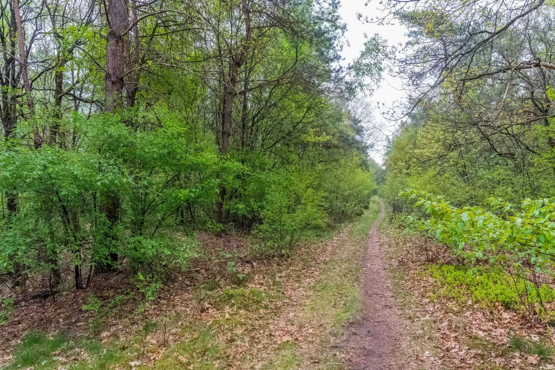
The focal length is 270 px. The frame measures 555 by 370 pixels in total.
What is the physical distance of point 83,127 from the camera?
18.1 feet

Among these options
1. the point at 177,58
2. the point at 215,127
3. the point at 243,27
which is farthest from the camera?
the point at 215,127

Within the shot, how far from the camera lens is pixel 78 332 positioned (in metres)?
5.31

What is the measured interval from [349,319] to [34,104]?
9.17 m

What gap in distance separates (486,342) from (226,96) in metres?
11.2

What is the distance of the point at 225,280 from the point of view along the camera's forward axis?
752cm

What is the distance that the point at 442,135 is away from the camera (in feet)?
37.7

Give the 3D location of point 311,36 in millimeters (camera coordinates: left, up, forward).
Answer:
(-1348, 5924, 10648)

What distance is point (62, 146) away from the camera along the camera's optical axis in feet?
21.6

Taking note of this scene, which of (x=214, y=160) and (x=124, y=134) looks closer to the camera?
(x=124, y=134)

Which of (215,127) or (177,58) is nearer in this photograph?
(177,58)

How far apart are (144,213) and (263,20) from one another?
7300mm

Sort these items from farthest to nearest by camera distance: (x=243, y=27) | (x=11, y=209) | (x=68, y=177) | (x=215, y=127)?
(x=215, y=127) → (x=243, y=27) → (x=11, y=209) → (x=68, y=177)

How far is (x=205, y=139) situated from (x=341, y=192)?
10962 millimetres

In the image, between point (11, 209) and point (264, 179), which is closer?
point (11, 209)

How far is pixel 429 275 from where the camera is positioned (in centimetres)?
791

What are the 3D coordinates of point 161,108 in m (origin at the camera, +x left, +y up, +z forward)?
(2.99, 1.97, 6.86)

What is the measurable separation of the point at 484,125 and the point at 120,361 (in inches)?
366

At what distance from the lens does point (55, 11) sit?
8.34 metres

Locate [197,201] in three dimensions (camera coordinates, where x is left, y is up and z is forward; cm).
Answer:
(211, -44, 700)

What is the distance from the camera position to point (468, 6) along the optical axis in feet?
17.0

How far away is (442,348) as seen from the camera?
4.66 metres

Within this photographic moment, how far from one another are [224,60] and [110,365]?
826 centimetres
